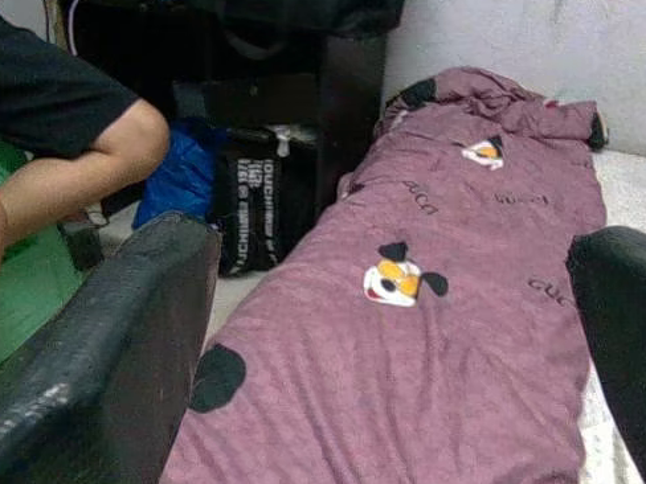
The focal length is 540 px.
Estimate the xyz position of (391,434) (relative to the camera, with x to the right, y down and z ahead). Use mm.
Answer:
(65, 182, 516)

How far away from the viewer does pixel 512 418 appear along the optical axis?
0.53 metres

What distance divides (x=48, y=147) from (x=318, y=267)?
516 millimetres

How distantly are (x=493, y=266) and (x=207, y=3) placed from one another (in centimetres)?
74.6

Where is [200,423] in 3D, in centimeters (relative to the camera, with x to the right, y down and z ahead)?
(-11.5, 17.2, 52.7)

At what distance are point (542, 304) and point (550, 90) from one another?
73.9 centimetres

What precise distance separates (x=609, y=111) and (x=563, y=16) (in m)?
0.24

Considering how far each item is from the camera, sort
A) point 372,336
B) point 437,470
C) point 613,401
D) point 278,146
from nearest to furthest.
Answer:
point 613,401, point 437,470, point 372,336, point 278,146

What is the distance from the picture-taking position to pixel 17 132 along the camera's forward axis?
2.969 ft

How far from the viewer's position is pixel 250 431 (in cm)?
51.9

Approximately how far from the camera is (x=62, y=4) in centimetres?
122.4

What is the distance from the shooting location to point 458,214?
0.88 metres

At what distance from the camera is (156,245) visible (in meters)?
0.08

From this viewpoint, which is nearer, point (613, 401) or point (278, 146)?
point (613, 401)

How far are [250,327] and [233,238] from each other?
0.70 meters

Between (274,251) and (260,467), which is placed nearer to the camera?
(260,467)

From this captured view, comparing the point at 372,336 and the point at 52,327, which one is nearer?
the point at 52,327

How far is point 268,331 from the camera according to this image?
0.64 metres

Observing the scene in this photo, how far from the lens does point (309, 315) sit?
666 millimetres

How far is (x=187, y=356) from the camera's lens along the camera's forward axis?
0.286ft

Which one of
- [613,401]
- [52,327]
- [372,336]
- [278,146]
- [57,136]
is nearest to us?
[52,327]

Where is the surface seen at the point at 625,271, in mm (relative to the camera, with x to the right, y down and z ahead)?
(47, 5, 81)

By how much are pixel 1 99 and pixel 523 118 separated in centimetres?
100.4
